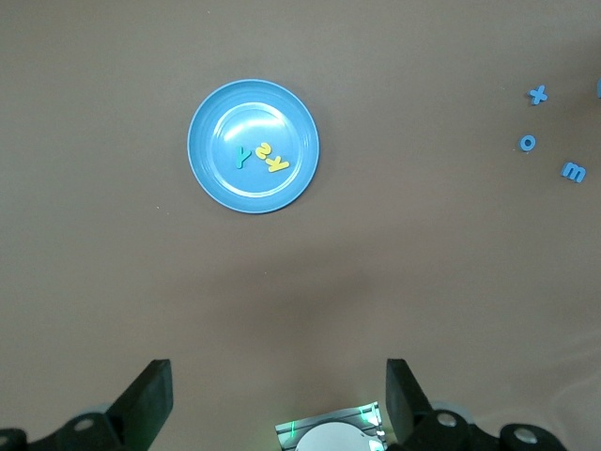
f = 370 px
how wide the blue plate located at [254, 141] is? 19.7 centimeters.
